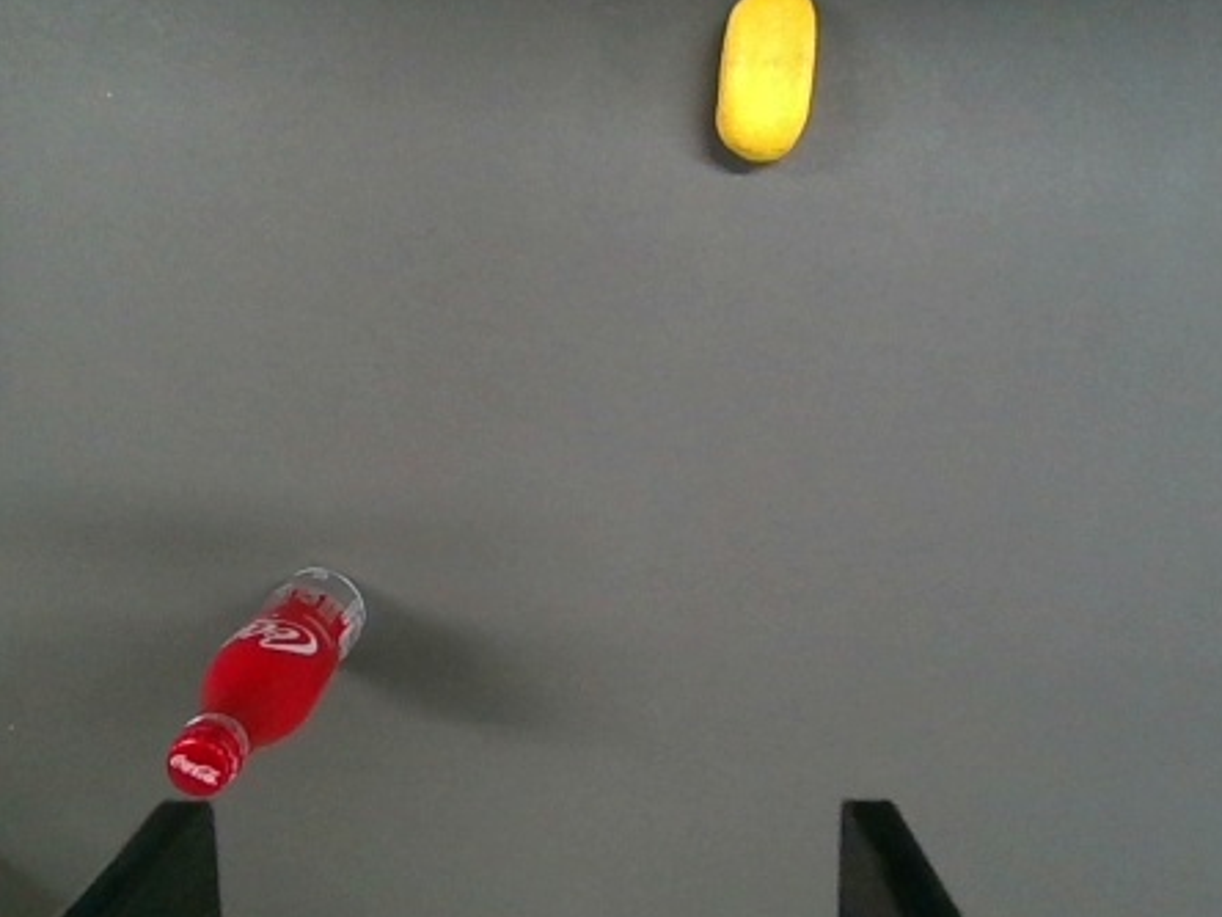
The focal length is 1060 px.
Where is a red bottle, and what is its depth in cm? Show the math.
Position in the image: (268, 678)
Opposite edges: (219, 655), (306, 713)
Size in pixels = √((306 - 219)² + (713 - 655)²) = 105 px
Actual size ≈ 4.9 cm
Distance from the camera = focal length · actual size / size in pixels = 1060 · 4.9 / 105 = 49.5 cm
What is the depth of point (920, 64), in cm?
55.6
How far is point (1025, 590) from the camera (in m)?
0.614
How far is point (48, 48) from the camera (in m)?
0.551
